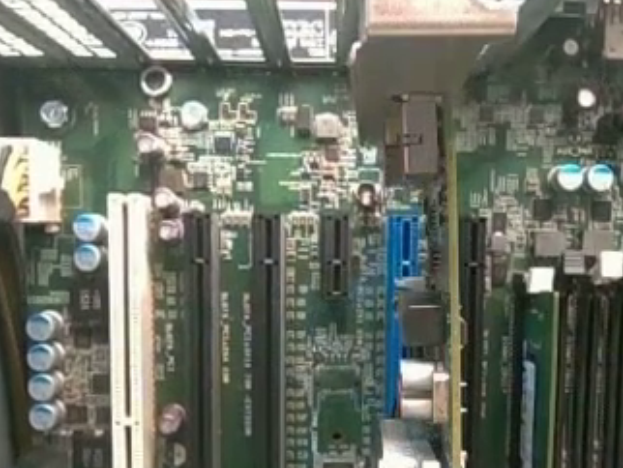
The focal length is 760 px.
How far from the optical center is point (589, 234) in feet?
0.760

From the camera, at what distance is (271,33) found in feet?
0.670

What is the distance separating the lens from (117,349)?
23.0cm

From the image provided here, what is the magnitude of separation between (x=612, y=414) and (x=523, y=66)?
112 millimetres

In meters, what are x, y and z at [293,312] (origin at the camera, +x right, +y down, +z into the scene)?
(-0.005, 0.025, 0.239)

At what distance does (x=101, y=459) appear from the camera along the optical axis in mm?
235

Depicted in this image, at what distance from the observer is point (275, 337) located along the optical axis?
0.236 m

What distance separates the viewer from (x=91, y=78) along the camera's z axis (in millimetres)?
242

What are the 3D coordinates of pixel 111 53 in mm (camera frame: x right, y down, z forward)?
(-55, -50, 225)

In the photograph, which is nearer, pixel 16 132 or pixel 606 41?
pixel 606 41

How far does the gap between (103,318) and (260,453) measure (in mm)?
64

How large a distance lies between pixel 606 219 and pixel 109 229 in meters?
0.151

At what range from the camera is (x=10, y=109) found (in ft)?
0.794

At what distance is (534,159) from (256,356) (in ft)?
0.349

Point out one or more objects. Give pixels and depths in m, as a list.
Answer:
- mobo (285,403): 0.237 m

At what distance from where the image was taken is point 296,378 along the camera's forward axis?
0.781ft
